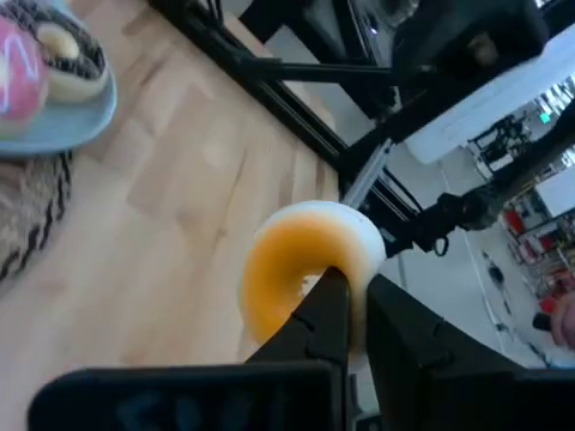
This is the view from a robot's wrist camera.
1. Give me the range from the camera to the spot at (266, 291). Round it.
I'd estimate 4 inches.
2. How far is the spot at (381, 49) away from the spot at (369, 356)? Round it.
36 inches or so.
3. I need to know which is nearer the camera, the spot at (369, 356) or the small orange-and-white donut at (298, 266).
It's the spot at (369, 356).
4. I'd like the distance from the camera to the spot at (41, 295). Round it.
It's 10 inches away.
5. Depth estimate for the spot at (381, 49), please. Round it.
Looks like 35 inches.
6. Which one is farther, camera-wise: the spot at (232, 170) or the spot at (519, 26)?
The spot at (232, 170) is further away.
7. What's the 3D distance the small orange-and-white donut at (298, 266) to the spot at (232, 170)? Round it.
I'd say 14 inches.
